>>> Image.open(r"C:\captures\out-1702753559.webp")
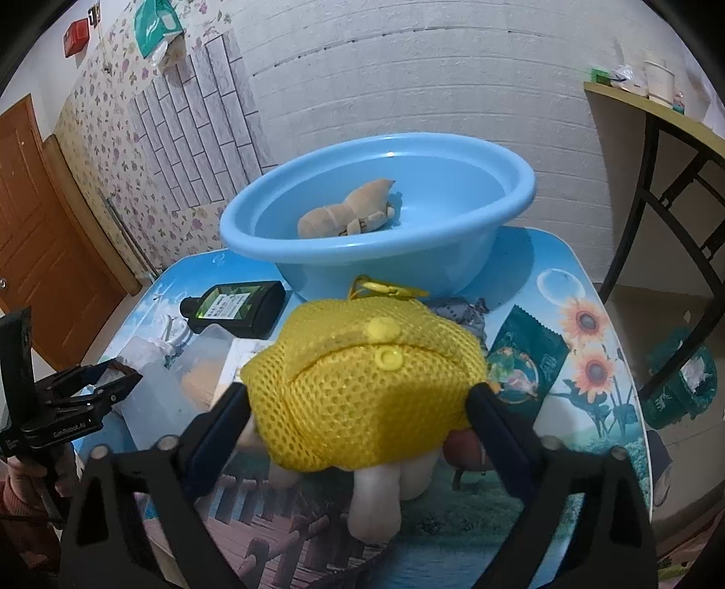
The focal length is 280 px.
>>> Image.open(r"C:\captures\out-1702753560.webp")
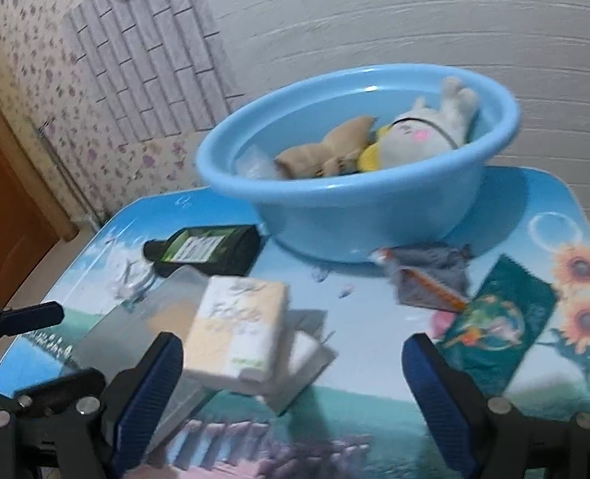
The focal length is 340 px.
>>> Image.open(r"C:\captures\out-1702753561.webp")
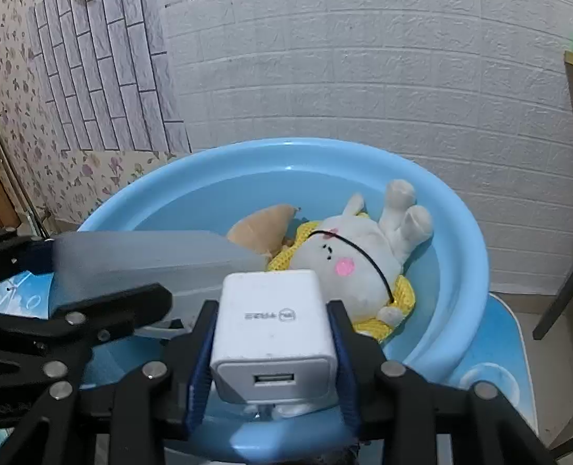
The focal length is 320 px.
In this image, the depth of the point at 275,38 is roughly 572 mm.
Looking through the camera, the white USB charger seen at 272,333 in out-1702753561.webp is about 95 mm away.
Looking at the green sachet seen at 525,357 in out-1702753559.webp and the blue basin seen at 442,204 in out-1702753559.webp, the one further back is the blue basin.
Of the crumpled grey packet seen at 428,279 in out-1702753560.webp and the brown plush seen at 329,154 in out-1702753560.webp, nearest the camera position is the crumpled grey packet.
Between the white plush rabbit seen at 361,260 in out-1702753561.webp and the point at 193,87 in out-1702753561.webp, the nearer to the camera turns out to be the white plush rabbit seen at 361,260 in out-1702753561.webp.
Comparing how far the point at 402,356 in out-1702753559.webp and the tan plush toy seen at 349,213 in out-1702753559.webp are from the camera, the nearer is the point at 402,356 in out-1702753559.webp.
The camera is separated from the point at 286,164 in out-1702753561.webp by 278 mm.
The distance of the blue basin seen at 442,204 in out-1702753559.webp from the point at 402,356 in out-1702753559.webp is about 238 mm.
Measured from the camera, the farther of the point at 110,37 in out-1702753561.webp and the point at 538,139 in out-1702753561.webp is the point at 110,37 in out-1702753561.webp.
